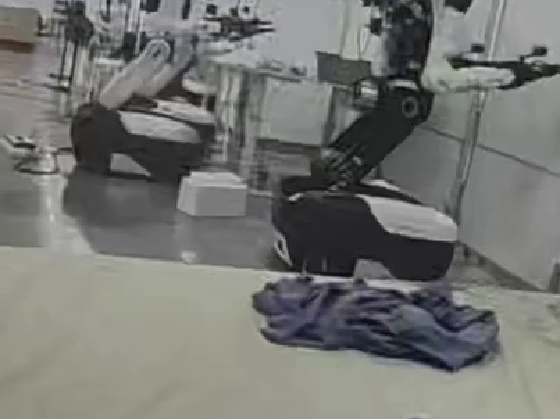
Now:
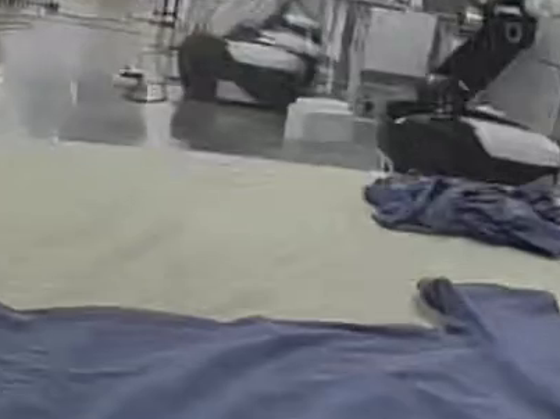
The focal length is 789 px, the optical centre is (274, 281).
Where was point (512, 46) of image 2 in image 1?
[408, 120]
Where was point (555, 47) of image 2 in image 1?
[451, 120]
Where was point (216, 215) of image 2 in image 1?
[98, 335]
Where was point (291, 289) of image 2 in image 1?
out of view
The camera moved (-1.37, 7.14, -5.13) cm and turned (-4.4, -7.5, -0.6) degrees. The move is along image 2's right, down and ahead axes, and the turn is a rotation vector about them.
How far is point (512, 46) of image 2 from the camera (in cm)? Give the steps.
Same point in image 1: (408, 120)
Lens distortion: too large to triangulate
Estimated depth ≈ 290.8 cm
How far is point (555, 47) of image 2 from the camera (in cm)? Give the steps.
Same point in image 1: (451, 120)
Lens distortion: too large to triangulate
Estimated depth ≈ 393.6 cm
